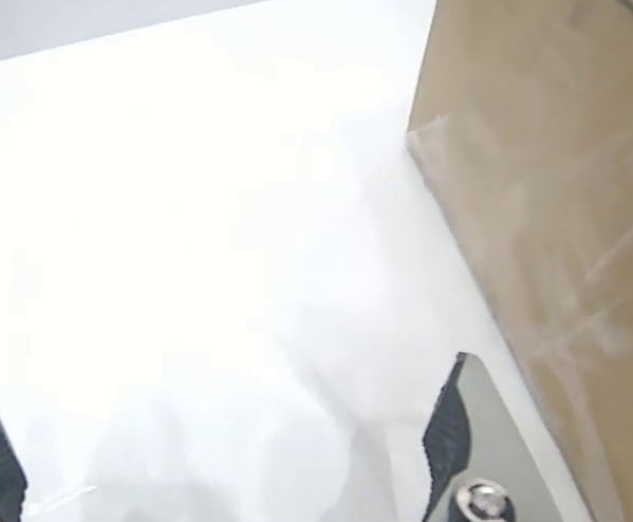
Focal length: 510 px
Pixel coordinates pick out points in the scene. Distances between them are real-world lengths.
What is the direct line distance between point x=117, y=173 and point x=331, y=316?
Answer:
About 0.125 meters.
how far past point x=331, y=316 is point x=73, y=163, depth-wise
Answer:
About 0.044 meters.
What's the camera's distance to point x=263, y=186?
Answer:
About 0.234 meters.
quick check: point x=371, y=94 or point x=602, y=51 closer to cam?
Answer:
Point x=602, y=51.
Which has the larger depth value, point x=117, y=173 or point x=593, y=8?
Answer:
Point x=117, y=173.
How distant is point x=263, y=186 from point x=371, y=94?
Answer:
About 0.079 meters.
